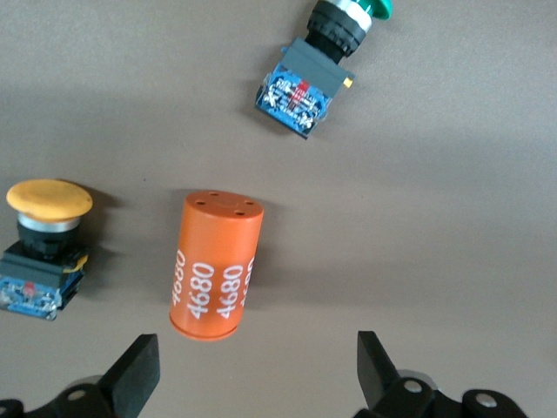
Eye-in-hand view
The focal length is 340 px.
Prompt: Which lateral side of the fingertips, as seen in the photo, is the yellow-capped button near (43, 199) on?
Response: left

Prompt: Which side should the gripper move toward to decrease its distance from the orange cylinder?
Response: left

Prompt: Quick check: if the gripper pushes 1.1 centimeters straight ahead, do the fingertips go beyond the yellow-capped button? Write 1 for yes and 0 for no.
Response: 0

